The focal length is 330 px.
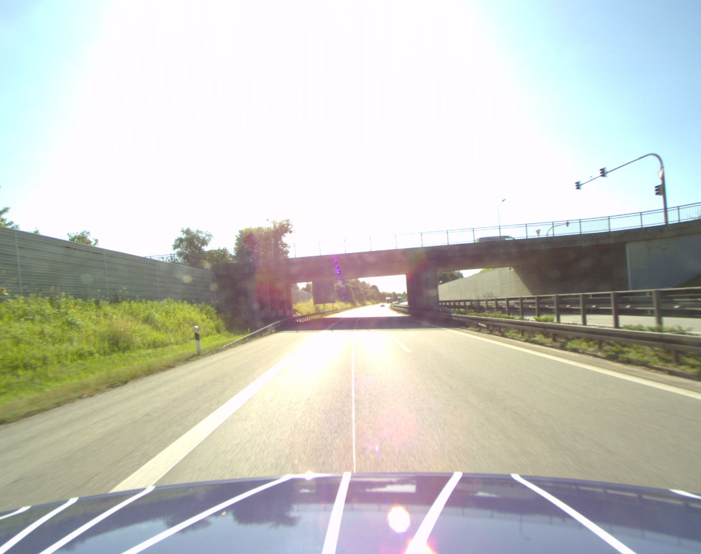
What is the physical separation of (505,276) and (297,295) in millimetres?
34986

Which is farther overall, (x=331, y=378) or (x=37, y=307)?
(x=37, y=307)

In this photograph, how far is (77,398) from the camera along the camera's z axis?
19.6 feet

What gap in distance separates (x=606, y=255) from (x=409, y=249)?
57.5 ft

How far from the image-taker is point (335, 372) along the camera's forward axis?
7887mm

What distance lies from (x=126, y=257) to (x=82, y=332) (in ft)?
22.4

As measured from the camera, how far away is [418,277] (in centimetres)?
3678

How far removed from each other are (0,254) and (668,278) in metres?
39.4

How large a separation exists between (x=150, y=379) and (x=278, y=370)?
9.84ft

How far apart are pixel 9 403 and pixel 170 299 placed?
14987mm

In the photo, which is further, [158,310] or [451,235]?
[451,235]

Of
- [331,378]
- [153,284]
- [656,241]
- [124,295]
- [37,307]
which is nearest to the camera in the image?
[331,378]

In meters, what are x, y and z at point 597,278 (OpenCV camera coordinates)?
(22.53, 0.30, 30.21)

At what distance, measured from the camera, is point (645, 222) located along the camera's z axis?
2628 centimetres

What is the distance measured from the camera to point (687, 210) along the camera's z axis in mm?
25257

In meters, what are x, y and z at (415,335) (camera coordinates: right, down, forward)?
(3.27, 3.01, 16.31)

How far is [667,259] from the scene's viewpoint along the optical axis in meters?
25.8

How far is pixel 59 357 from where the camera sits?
9.56m

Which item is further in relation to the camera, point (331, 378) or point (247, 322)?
point (247, 322)

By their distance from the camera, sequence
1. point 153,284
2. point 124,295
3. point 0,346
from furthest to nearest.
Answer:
point 153,284
point 124,295
point 0,346

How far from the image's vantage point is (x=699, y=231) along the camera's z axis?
24.7m

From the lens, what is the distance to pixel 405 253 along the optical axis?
27301 mm

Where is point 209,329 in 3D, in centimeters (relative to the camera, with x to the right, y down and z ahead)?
(-839, 317, 1921)
